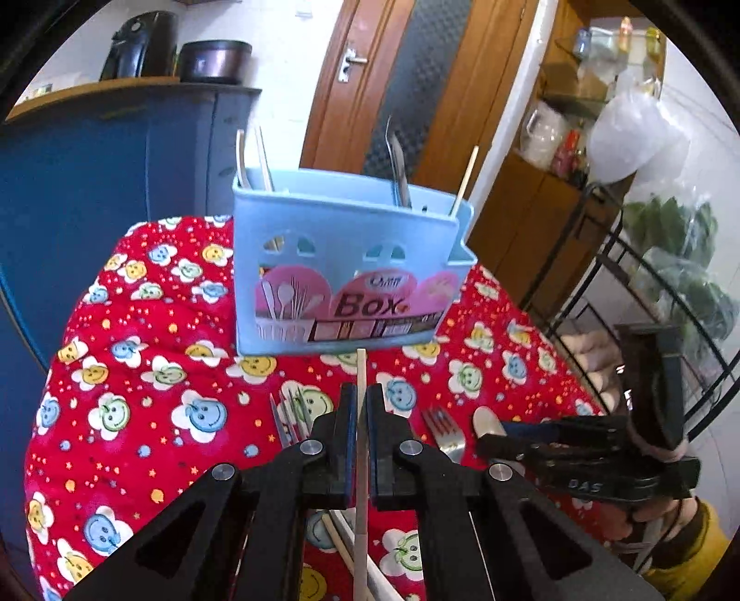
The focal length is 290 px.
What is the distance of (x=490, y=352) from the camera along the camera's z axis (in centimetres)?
27.7

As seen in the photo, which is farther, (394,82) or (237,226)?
(394,82)

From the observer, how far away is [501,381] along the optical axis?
262 mm

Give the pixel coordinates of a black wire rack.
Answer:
(648, 287)

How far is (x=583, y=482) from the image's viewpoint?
0.341 feet

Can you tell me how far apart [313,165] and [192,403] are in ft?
4.357

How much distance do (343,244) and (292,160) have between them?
1.306 metres

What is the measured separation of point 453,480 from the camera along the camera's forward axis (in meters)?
0.067

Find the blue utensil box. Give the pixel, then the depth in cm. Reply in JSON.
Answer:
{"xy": [347, 278], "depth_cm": 18.3}

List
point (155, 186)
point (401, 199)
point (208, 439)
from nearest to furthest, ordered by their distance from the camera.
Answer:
point (208, 439) < point (401, 199) < point (155, 186)

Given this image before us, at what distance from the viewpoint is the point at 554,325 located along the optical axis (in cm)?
63.0

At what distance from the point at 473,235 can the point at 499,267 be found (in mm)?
315

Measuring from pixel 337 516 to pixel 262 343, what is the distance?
13.5 centimetres

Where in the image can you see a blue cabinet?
(93,185)

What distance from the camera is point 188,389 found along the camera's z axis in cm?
17.3

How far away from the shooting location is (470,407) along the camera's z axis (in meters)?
0.232

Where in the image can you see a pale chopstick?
(360, 370)

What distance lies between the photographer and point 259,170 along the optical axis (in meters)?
0.171

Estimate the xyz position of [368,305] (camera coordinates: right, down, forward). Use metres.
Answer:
(0.003, -0.008, 0.208)

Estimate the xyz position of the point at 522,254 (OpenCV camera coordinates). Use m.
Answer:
(0.592, -0.236, 0.938)
